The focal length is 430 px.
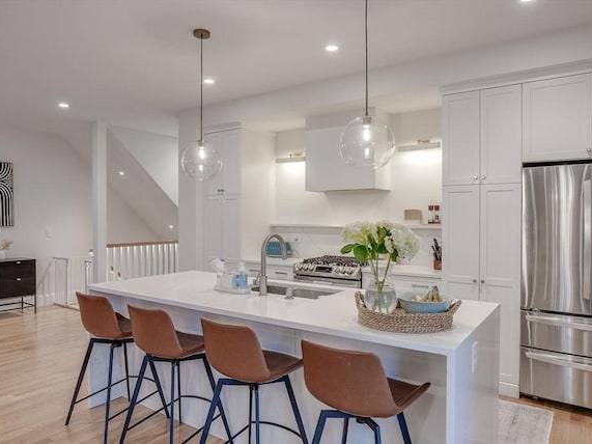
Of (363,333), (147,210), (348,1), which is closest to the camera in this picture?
(363,333)

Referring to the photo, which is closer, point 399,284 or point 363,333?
point 363,333

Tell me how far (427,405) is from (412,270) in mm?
2222

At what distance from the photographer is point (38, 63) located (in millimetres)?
3757

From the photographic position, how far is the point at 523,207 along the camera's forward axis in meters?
3.28

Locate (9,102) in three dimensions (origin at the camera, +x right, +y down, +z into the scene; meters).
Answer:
(-3.35, -1.40, 5.01)

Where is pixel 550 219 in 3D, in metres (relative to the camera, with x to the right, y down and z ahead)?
(1.88, -0.02, 3.16)

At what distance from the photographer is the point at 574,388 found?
308 cm

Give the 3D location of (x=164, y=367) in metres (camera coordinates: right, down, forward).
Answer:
(-0.94, 1.04, 3.05)

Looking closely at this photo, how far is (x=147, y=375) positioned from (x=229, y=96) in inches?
119

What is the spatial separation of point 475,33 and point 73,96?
4.14 m

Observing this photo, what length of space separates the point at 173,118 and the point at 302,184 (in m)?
2.00

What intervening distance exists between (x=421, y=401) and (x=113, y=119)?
5382 mm

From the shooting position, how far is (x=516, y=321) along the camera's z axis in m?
3.33

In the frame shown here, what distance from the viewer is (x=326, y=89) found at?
4.22 meters

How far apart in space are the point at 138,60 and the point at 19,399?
2.89 meters

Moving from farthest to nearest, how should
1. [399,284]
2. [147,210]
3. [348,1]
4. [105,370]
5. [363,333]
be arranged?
[147,210] → [399,284] → [105,370] → [348,1] → [363,333]

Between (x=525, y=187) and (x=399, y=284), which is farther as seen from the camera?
(x=399, y=284)

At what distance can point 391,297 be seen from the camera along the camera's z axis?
194 cm

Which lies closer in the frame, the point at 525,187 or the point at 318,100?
the point at 525,187

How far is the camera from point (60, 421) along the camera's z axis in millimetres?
2939

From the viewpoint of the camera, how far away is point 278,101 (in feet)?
14.9

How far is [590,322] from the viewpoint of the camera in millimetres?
3028
